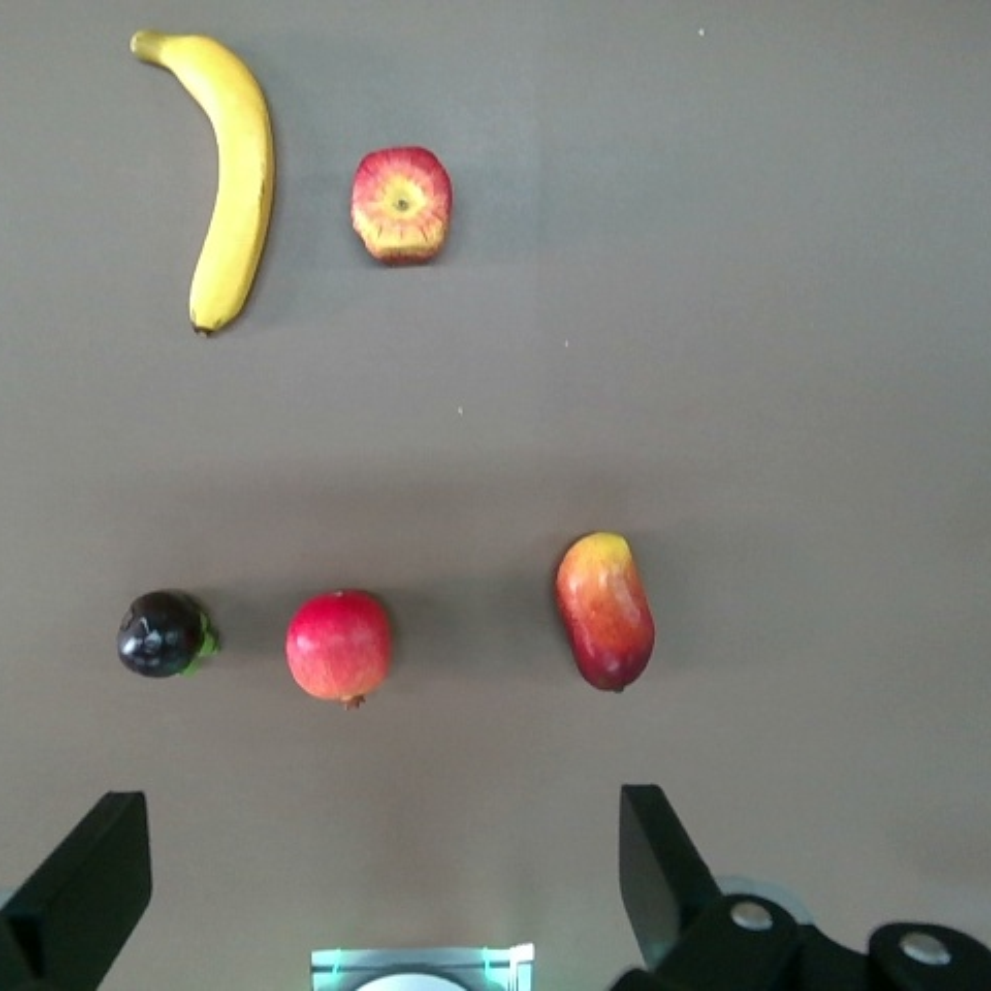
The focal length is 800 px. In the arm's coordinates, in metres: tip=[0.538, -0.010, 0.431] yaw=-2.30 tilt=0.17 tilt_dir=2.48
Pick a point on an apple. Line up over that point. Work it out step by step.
Apple: pixel (403, 186)
Going straight down, the gripper lands at: (418, 436)
Gap right in the picture ~ -0.003 m
Gap up in the picture ~ 0.166 m
Picture right, in the arm's axes = (cos(yaw), sin(yaw)) = (cos(-2.30), sin(-2.30)) = (-0.666, -0.746)
Picture up, in the arm's axes = (-sin(yaw), cos(yaw)) = (0.746, -0.666)
Move = gap right * picture right + gap up * picture up = -0.003 * (-0.666, -0.746) + 0.166 * (0.746, -0.666) = (0.126, -0.108) m
New position = tip + move = (0.538, -0.010) + (0.126, -0.108) = (0.664, -0.118) m
Length of the move = sqrt(0.126**2 + (-0.108)**2) = 0.166 m
Lined up to begin with (within 0.02 m)? 0.166 >= 0.02, so no
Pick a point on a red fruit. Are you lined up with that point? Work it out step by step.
Red fruit: pixel (339, 634)
Going straight down, the gripper lands at: (418, 436)
Gap right in the picture ~ -0.057 m
Gap up in the picture ~ -0.126 m
Picture right, in the arm's axes = (cos(yaw), sin(yaw)) = (cos(-2.30), sin(-2.30)) = (-0.666, -0.746)
Picture up, in the arm's axes = (-sin(yaw), cos(yaw)) = (0.746, -0.666)
Move = gap right * picture right + gap up * picture up = -0.057 * (-0.666, -0.746) + (-0.126) * (0.746, -0.666) = (-0.056, 0.126) m
New position = tip + move = (0.538, -0.010) + (-0.056, 0.126) = (0.482, 0.116) m
Length of the move = sqrt((-0.056)**2 + 0.126**2) = 0.138 m
Lined up (within 0.02 m)? 0.138 >= 0.02, so no
